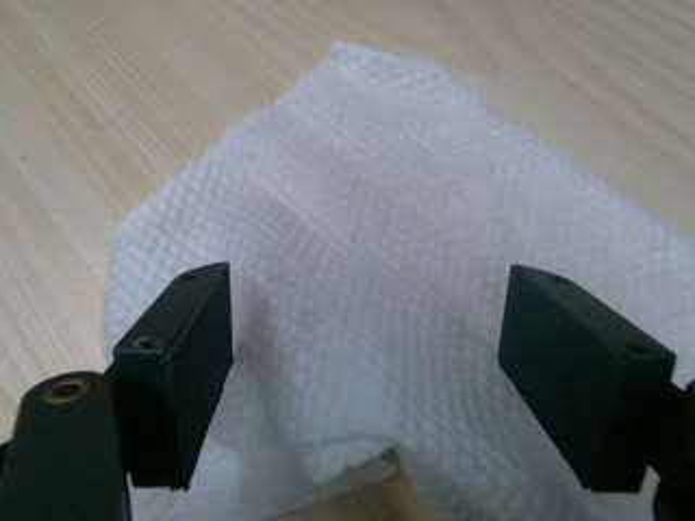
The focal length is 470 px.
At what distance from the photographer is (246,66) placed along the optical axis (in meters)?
0.152

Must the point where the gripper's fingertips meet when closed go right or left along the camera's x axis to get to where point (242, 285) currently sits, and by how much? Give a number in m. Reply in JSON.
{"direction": "left", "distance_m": 0.028}

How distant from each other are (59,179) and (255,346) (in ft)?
0.292

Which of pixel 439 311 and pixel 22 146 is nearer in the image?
pixel 439 311

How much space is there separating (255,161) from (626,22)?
12.7 centimetres

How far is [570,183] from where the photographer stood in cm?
13.2

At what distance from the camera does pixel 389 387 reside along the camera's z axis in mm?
90

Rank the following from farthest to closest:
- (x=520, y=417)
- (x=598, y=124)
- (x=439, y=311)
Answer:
1. (x=598, y=124)
2. (x=439, y=311)
3. (x=520, y=417)

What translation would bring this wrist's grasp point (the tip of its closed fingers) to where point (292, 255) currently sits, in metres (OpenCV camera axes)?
(-0.017, -0.010, 0.010)

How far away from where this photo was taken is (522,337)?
0.290ft

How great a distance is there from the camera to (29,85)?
0.496 ft

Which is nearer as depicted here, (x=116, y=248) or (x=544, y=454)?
(x=544, y=454)

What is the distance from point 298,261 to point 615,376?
0.076 metres

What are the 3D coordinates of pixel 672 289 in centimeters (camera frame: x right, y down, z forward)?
(7.9, 0.7, 12.0)

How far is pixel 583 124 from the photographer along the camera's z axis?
5.52 inches

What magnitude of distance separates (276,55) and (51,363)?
0.114 metres

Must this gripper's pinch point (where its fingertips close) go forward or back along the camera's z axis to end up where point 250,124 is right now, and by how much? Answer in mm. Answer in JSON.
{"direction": "forward", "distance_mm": 27}

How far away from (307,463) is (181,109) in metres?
0.113

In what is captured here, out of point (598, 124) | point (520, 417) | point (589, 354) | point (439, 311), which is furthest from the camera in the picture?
point (598, 124)

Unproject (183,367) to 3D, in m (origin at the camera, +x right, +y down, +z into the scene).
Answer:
(-0.024, 0.016, 0.067)

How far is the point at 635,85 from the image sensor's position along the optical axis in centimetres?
14.6

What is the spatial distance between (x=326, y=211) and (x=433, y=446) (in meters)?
0.067

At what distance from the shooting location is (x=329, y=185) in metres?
0.132

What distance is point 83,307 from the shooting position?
0.120m

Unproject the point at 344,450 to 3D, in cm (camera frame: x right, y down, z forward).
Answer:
(-0.1, 3.4, 8.4)

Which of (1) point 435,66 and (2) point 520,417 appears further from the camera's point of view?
(1) point 435,66

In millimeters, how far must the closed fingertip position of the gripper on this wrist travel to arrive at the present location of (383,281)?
11
